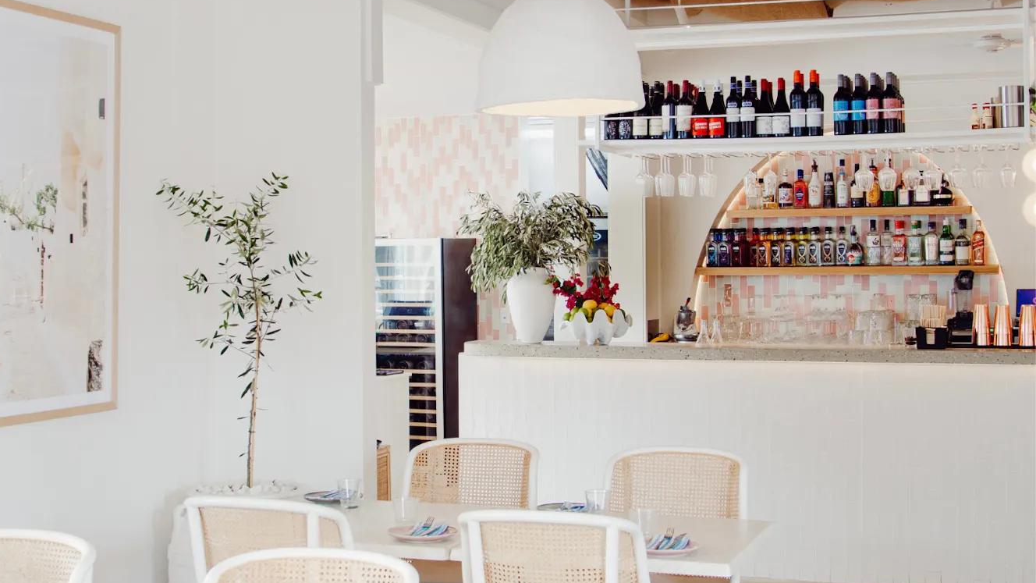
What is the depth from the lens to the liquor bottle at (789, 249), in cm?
841.4
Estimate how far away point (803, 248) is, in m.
8.367
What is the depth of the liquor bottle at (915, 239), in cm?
812.5
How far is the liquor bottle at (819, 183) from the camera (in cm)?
828.9
